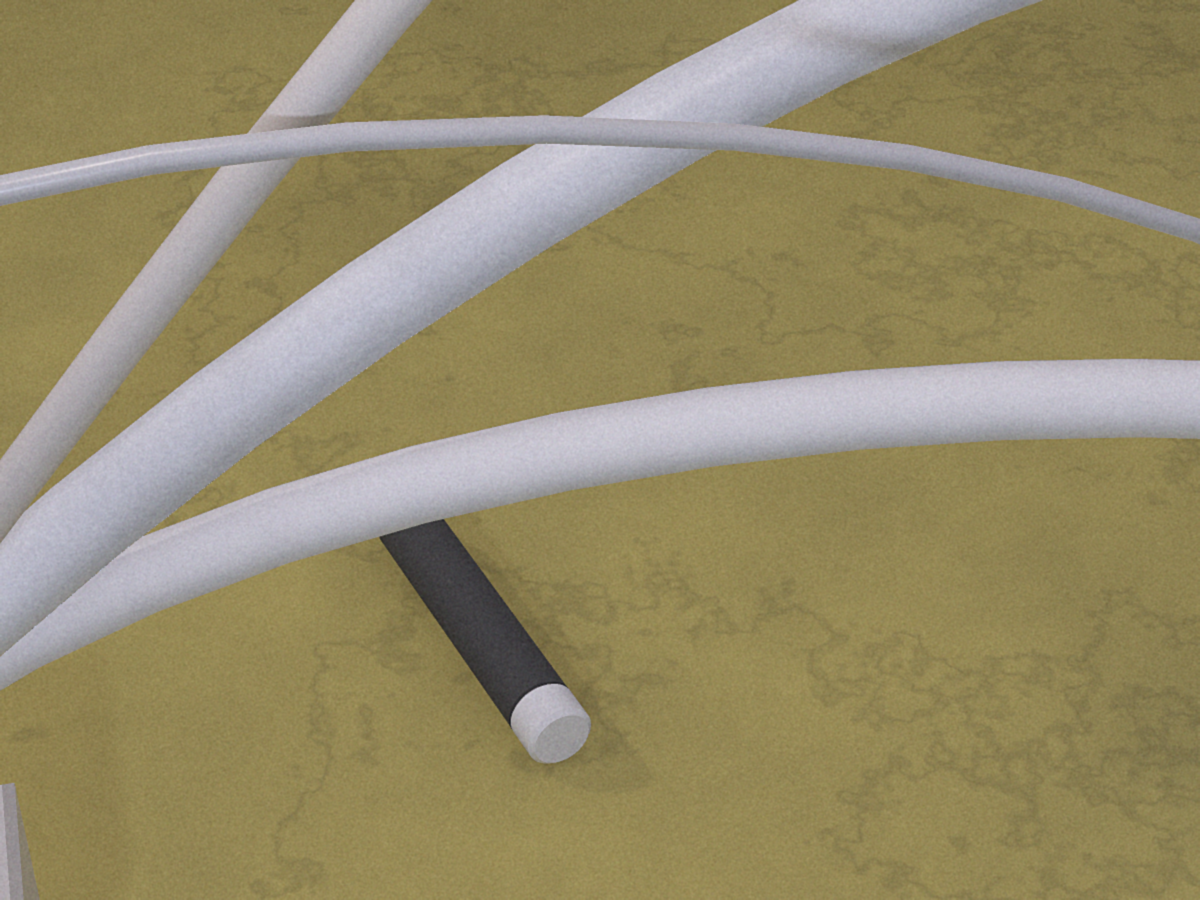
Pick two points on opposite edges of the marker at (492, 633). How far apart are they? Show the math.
Real size ≈ 1.4 cm
Opposite edges: (461, 656), (515, 618)
Size in the image = √((515 - 461)² + (656 - 618)²) = 66 px
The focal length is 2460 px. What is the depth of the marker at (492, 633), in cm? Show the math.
Distance from the camera = focal length × real size / size in the image = 2460 × 1.4 / 66 = 52.2 cm
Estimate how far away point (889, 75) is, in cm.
71.4
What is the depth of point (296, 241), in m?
0.65
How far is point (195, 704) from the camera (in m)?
0.51
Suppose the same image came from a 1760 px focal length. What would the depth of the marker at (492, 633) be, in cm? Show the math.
Distance from the camera = focal length × real size / size in the image = 1760 × 1.4 / 66 = 37.3 cm
